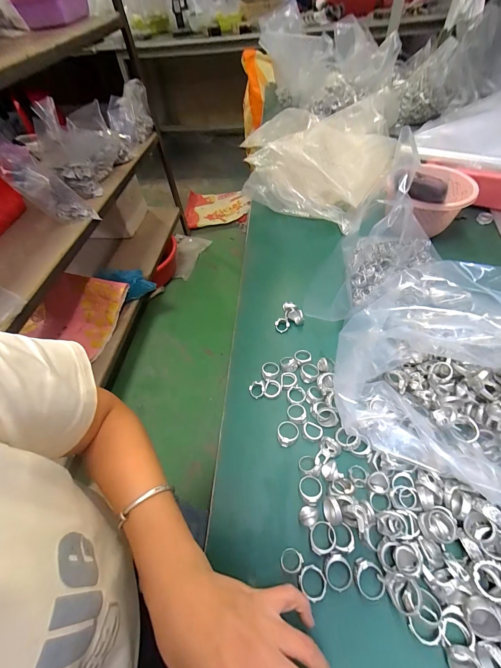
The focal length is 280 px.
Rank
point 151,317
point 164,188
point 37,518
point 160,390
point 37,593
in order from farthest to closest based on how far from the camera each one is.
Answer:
point 164,188, point 151,317, point 160,390, point 37,518, point 37,593

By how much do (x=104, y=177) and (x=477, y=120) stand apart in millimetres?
1119

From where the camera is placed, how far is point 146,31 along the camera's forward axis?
1.463m

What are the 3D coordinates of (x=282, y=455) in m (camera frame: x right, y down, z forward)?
(0.038, 0.142, 0.332)

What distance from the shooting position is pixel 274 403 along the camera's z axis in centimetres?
36.6

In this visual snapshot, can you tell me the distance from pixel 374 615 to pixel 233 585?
0.421 ft

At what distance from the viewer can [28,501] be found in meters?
0.184

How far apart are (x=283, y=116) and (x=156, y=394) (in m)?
1.069

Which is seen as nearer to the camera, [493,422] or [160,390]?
[493,422]

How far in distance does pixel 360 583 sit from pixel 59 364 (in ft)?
1.102

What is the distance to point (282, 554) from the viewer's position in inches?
10.61

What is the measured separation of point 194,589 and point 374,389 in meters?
0.251

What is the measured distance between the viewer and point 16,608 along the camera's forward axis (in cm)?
15.4

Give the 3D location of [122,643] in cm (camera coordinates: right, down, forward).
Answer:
(-10.3, 25.0, 22.9)

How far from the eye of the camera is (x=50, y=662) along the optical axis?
0.162 metres

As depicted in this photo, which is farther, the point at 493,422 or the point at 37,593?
the point at 493,422

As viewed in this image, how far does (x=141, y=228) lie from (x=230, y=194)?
69.2 cm

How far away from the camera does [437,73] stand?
28.60 inches

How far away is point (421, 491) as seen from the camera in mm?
284

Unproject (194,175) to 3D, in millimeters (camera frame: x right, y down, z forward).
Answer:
(-428, -1204, 2163)

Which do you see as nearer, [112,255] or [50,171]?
[50,171]

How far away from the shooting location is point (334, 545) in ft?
0.866

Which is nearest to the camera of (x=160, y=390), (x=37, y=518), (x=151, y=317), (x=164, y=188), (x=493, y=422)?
(x=37, y=518)
